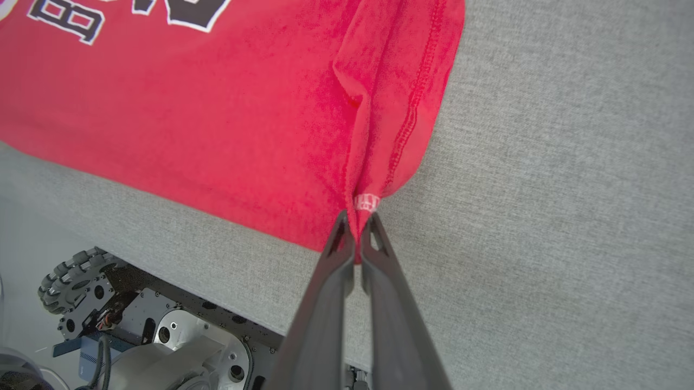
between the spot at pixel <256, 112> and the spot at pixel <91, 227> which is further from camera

the spot at pixel <91, 227>

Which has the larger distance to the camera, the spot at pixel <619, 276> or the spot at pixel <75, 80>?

the spot at pixel <75, 80>

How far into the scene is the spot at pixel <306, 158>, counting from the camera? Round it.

approximately 15 cm

